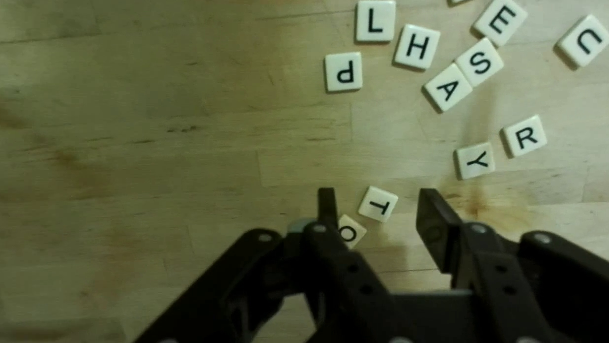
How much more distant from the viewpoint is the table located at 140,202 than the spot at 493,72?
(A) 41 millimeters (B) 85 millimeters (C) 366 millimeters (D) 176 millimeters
(A) 41 millimeters
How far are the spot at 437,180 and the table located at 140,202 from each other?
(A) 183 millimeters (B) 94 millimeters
(A) 183 millimeters
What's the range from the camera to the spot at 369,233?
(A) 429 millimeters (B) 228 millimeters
(B) 228 millimeters
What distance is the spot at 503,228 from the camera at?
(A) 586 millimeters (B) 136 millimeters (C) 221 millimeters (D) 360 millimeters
(C) 221 millimeters
